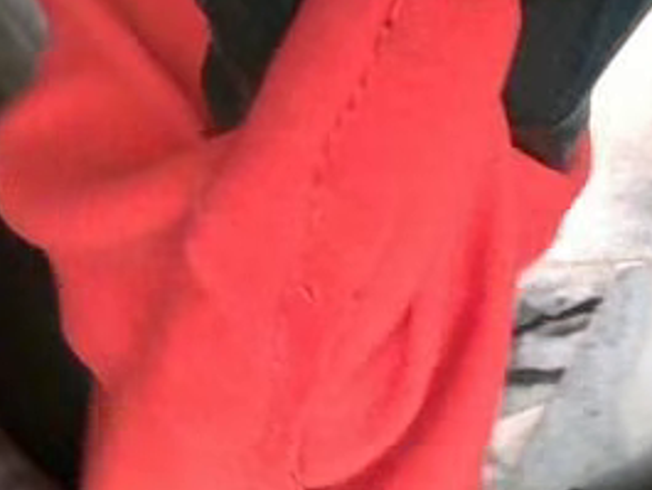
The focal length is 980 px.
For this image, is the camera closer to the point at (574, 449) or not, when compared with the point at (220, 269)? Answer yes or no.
No.
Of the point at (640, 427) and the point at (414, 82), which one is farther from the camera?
The point at (640, 427).
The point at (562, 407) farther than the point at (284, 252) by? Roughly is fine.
88 cm.
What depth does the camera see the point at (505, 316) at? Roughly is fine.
9 cm.
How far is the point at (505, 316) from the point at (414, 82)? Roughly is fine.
4 cm.
